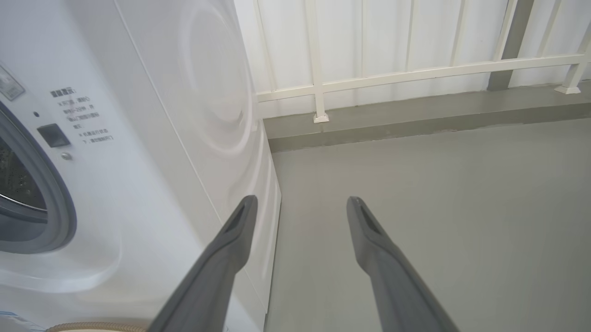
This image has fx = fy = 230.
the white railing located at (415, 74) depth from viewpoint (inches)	37.1
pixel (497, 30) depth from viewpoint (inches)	34.2
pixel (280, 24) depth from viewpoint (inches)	34.4
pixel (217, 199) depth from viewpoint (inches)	12.0
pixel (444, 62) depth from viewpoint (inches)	37.4
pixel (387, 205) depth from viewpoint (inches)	26.5
